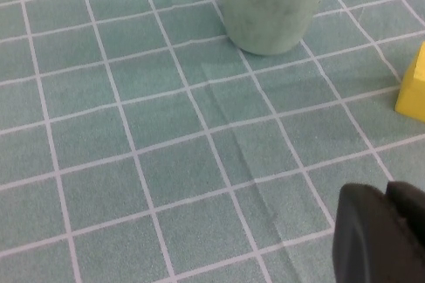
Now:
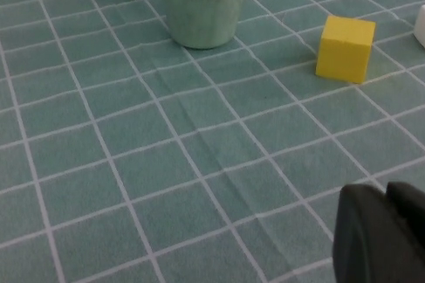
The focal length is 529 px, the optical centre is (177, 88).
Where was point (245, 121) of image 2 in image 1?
[309, 172]
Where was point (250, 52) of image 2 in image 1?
[319, 67]
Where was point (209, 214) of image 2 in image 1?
out of view
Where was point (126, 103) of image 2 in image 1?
[172, 129]
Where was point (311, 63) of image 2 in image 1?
[390, 91]
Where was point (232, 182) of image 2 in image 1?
[292, 262]
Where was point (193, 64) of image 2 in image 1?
[250, 78]
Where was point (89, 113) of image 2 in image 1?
[130, 141]
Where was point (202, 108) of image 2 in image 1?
[260, 147]
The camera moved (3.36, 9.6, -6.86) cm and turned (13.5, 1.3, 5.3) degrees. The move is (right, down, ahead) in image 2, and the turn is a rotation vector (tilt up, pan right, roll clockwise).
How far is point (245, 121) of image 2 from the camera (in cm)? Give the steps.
Match in image 1: (309, 172)
Lens distortion: small
Corrected for the turn = (309, 172) rotated by (-13.5, -1.3, -5.3) degrees = (318, 293)
Disparity in y = 293 - 121 = 172 px
Pixels from centre = 293 - 88 = 205 px
Depth = (focal length × move down - pixels from centre × move ahead) / disparity = (529 × 9.6 - 205 × (-6.86)) / 172 = (5078.4 - (-1406.3)) / 172 = 6484.7 / 172 = 37.7 cm
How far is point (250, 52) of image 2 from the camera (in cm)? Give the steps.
Match in image 1: (319, 67)
Lens distortion: small
Corrected for the turn = (319, 67) rotated by (-13.5, -1.3, -5.3) degrees = (312, 180)
Disparity in y = 180 - 52 = 128 px
Pixels from centre = 180 - 88 = 92 px
Depth = (focal length × move down - pixels from centre × move ahead) / disparity = (529 × 9.6 - 92 × (-6.86)) / 128 = (5078.4 - (-631.12)) / 128 = 5709.52 / 128 = 44.6 cm
